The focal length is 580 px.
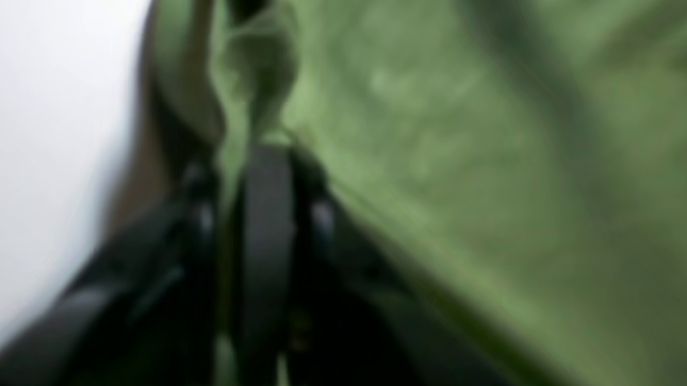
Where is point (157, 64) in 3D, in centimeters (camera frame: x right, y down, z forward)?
(-4.4, -3.1, 13.4)

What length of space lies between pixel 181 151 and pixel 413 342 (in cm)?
8.4

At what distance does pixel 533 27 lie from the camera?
186 millimetres

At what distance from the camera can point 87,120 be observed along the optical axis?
0.412ft

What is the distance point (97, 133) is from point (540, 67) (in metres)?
0.131

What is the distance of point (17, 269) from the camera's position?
4.54 inches

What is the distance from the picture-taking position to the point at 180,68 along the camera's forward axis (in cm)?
13.3

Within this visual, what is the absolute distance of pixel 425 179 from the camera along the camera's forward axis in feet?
0.543

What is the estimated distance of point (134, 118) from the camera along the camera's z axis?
0.132 meters

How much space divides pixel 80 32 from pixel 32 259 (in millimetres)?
53

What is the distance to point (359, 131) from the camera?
0.155m

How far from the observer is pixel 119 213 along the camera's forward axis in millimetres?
128

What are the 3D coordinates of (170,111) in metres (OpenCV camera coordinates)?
(-0.041, -0.020, 0.135)

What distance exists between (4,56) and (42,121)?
1.6 centimetres

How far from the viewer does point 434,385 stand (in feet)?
0.219

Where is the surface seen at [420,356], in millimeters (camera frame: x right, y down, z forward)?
(9, 20, 71)

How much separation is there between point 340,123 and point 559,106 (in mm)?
75

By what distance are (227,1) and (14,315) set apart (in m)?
0.087
